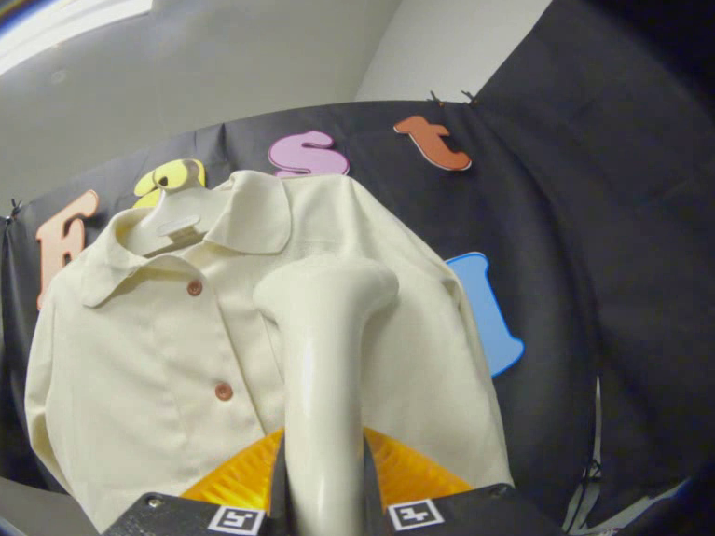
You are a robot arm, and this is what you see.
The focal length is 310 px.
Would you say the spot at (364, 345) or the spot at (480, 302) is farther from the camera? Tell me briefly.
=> the spot at (480, 302)
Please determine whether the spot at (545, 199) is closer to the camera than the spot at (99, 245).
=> no
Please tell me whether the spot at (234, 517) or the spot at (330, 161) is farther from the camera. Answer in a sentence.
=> I think the spot at (330, 161).
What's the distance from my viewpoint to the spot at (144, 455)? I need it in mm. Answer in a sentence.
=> It's 145mm away.
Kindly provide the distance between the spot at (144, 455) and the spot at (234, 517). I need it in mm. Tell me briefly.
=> Roughly 181mm in a straight line.
